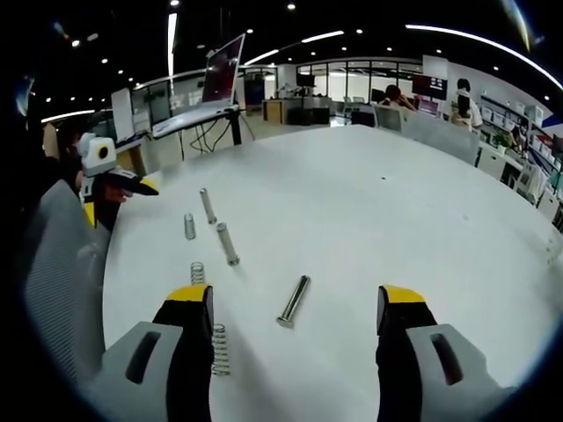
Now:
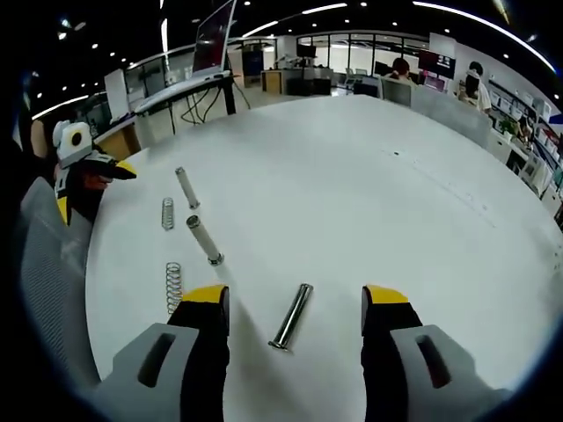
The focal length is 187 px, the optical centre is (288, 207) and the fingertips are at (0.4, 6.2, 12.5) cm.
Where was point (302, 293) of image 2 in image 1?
[302, 282]
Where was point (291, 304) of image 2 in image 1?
[294, 290]
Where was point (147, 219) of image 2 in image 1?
[169, 230]
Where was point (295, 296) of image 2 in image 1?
[297, 285]
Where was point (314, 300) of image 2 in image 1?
[312, 288]
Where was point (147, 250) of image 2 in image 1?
[170, 254]
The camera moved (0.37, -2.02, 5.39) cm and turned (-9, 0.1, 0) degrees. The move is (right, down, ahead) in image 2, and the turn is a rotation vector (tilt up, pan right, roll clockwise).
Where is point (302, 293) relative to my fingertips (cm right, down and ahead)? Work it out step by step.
In image 1: (302, 282)
Lens distortion: small
Without the rotation = (302, 282) rotated by (9, -0.1, 0) degrees = (301, 250)
Shift in y = 250 - 293 = -43 px
Pixels from centre = 250 - 207 = 43 px
Depth = (focal length * move down - pixels from centre * move ahead) / shift = (187 * (-2.02) - 43 * 5.39) / (-43) = (-377.74 - 231.77) / (-43) = -609.51 / (-43) = 14.2 cm
Right of the camera ~ 1.1 cm
Down from the camera ~ 7.1 cm
Offset = (right, down, depth) - fingertips = (1.1, 7.1, 14.2) - (0.4, 6.2, 12.5) = (0.7, 0.9, 1.7) cm
If I closed now, would that point be between the fingertips? no
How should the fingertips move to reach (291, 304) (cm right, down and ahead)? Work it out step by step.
In image 1: (294, 290)
Lens distortion: small
Without the rotation = (294, 290) rotated by (9, -0.1, 0) degrees = (293, 257)
Shift in y = 257 - 304 = -47 px
Pixels from centre = 257 - 207 = 50 px
Depth = (focal length * move down - pixels from centre * move ahead) / shift = (187 * (-2.02) - 50 * 5.39) / (-47) = (-377.74 - 269.5) / (-47) = -647.24 / (-47) = 13.8 cm
Right of the camera ~ 0.2 cm
Down from the camera ~ 8.0 cm
Offset = (right, down, depth) - fingertips = (0.2, 8.0, 13.8) - (0.4, 6.2, 12.5) = (-0.2, 1.8, 1.3) cm
If I closed now, would that point be between the fingertips? maybe
